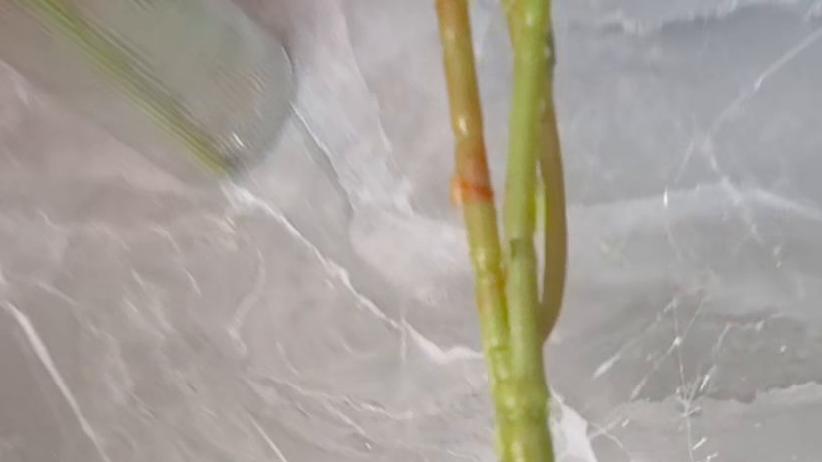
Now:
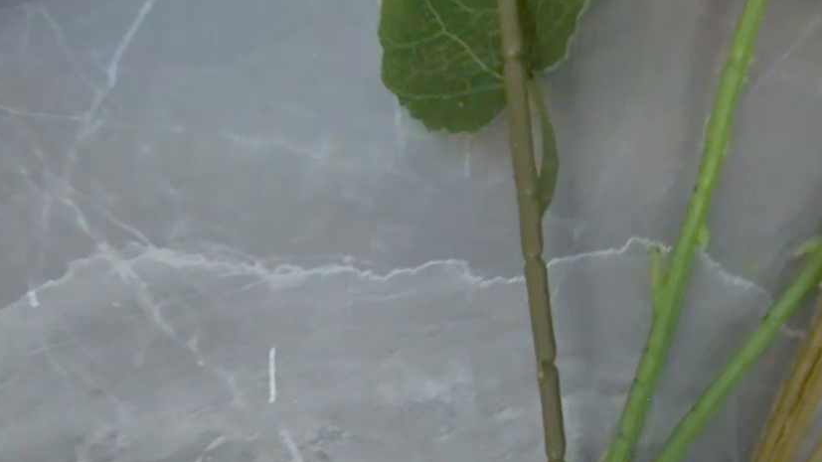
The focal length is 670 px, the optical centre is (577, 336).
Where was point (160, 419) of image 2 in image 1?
[740, 291]
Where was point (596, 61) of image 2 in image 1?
out of view
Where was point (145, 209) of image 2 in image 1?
[762, 166]
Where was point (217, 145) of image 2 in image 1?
out of view
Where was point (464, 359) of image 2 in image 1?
out of view
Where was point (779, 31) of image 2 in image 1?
out of view
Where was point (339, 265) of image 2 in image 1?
out of view
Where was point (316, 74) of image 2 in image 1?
out of view
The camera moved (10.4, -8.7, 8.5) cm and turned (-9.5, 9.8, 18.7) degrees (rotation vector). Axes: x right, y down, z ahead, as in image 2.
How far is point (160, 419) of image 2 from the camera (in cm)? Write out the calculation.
Same point in image 1: (740, 291)
Lens distortion: small
With the camera's turn undone = (740, 291) rotated by (9.5, -9.8, -18.7) degrees = (586, 149)
Disparity in x = 586 - 160 = 426 px
Pixels from centre = 586 - 577 = 9 px
Depth = (focal length * move right - pixels from centre * move ahead) / disparity = (670 * 10.4 - 9 * 8.5) / 426 = (6968 - 76.5) / 426 = 6891.5 / 426 = 16.2 cm
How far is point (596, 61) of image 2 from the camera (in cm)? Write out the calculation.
Same point in image 1: out of view, so can't triangulate
Estimated depth ~ 14.4 cm
